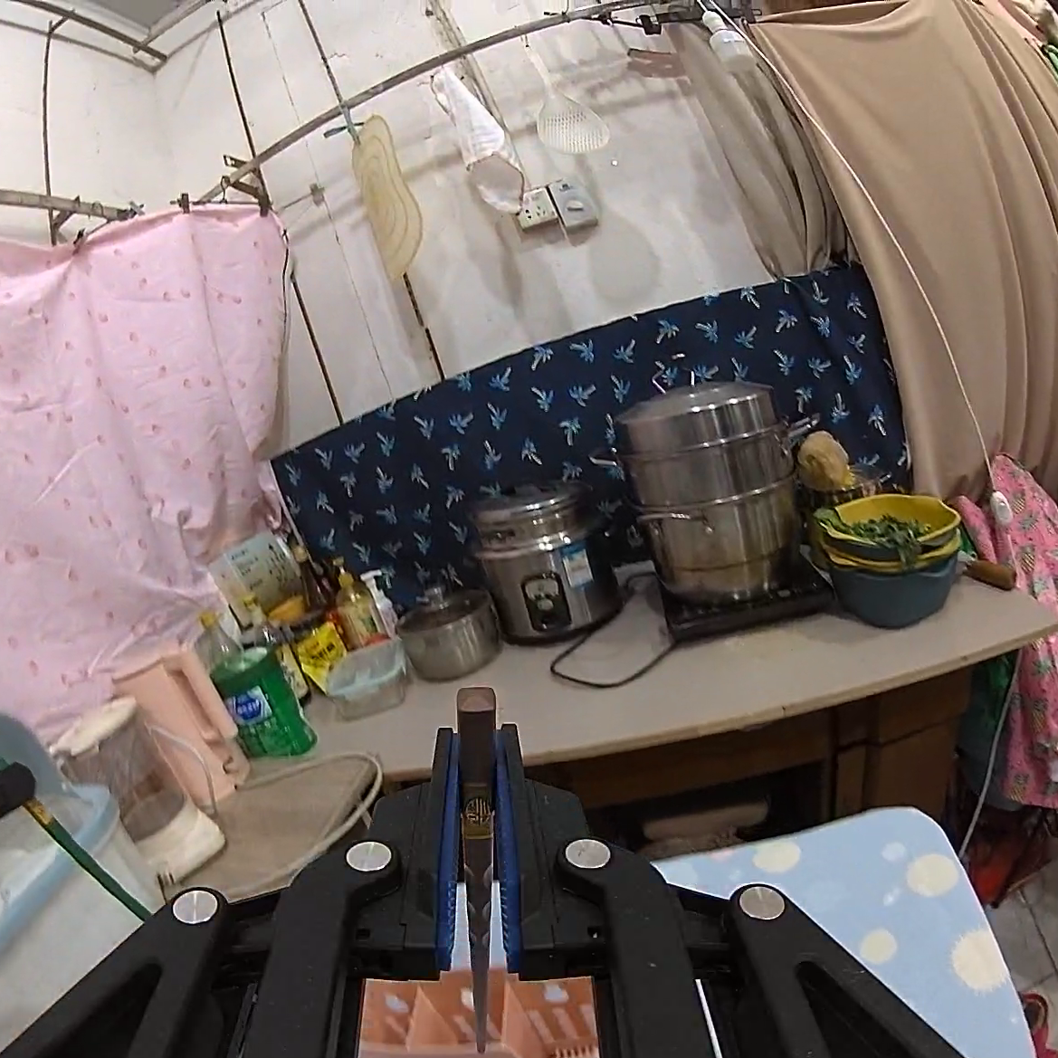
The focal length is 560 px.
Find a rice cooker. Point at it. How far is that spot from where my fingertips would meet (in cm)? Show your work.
Where the fingertips would meet: at (483, 763), depth ~ 12.9 cm
Rice cooker: at (543, 553), depth ~ 94.2 cm
Forward = object depth - fingertip depth = 94.2 - 12.9 = 81.3 cm
Right of the fingertips ~ 10.8 cm
Down from the fingertips ~ -13.0 cm
Straight-line distance = sqrt(forward**2 + right**2 + down**2) = sqrt(81.3**2 + 10.8**2 + (-13.0)**2) = 83.0 cm
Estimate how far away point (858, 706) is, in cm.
71.4
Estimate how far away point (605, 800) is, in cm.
84.6
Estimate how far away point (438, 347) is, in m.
1.208
